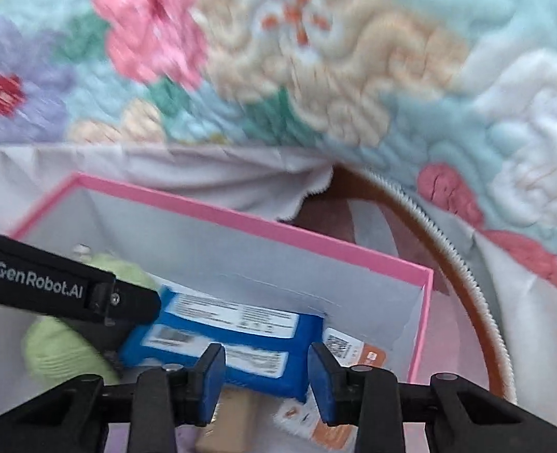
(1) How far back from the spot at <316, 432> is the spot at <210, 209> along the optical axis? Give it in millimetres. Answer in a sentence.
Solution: Taking the spot at <316, 432> as the reference, the spot at <210, 209> is farther away by 38 millimeters.
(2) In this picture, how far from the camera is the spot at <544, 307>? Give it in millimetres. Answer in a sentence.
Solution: The spot at <544, 307> sits 172 millimeters from the camera.
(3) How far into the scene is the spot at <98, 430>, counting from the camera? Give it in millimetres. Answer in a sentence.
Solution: Measured from the camera, the spot at <98, 430> is 69 millimeters away.
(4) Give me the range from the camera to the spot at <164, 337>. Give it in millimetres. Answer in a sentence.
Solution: The distance between the lens and the spot at <164, 337> is 234 millimeters.
